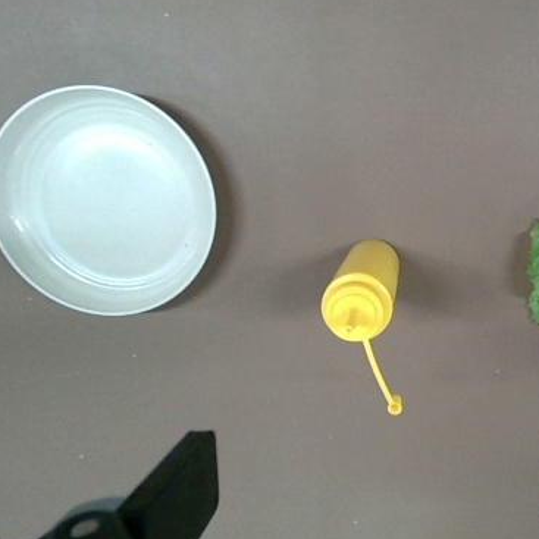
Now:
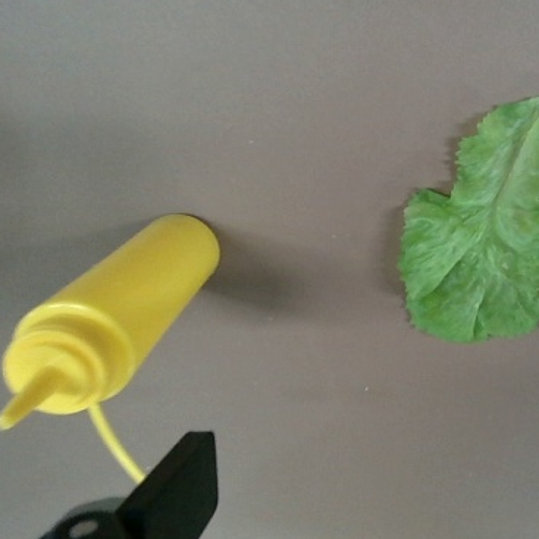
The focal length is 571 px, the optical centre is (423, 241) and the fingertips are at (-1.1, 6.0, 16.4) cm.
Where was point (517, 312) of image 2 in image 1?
out of view
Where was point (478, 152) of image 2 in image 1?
out of view
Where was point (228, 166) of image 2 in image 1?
[408, 206]
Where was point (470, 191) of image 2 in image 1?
out of view
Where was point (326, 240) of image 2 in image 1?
[473, 257]
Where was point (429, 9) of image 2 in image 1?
out of view
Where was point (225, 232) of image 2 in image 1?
[403, 253]
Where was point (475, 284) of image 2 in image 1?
out of view
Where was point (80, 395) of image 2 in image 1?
[368, 328]
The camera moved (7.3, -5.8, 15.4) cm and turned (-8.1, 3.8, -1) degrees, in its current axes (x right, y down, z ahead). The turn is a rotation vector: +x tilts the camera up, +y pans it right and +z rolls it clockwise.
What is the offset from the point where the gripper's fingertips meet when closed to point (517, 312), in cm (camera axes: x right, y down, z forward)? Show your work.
In image 1: out of view, so can't triangulate
Estimated depth ~ 37.7 cm
Right of the camera = (x - centre x) * depth / focal length = (517 - 423) * 37.7 / 571 = 6.2 cm
Down from the camera = (y - centre y) * depth / focal length = (312 - 241) * 37.7 / 571 = 4.7 cm
From the fingertips = (right, down, depth) - fingertips = (6.2, 4.7, 37.7) - (-1.1, 6.0, 16.4) = (7.3, -1.3, 21.3) cm
Between the fingers? no
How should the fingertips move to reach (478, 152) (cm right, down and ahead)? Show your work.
In image 1: out of view, so can't triangulate
Estimated depth ~ 33.7 cm
Right of the camera = (x - centre x) * depth / focal length = (478 - 423) * 33.7 / 571 = 3.2 cm
Down from the camera = (y - centre y) * depth / focal length = (152 - 241) * 33.7 / 571 = -5.3 cm
From the fingertips = (right, down, depth) - fingertips = (3.2, -5.3, 33.7) - (-1.1, 6.0, 16.4) = (4.3, -11.3, 17.3) cm
Between the fingers? no
